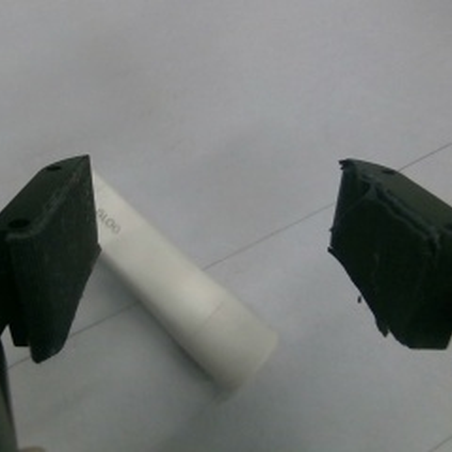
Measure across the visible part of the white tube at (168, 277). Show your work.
Physical size ≈ 2.0 cm
Endpoints: (144, 302), (188, 258)
Size in pixels = √((188 - 144)² + (302 - 258)²) = 62 px
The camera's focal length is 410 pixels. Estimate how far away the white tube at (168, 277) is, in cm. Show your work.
Depth = focal length · physical size / size in pixels = 410 · 2.0 / 62 = 13.2 cm
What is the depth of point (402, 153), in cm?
17.1
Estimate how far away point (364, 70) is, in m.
0.180
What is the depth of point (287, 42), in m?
0.181
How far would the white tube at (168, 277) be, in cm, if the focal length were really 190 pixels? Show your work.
Depth = focal length · physical size / size in pixels = 190 · 2.0 / 62 = 6.1 cm
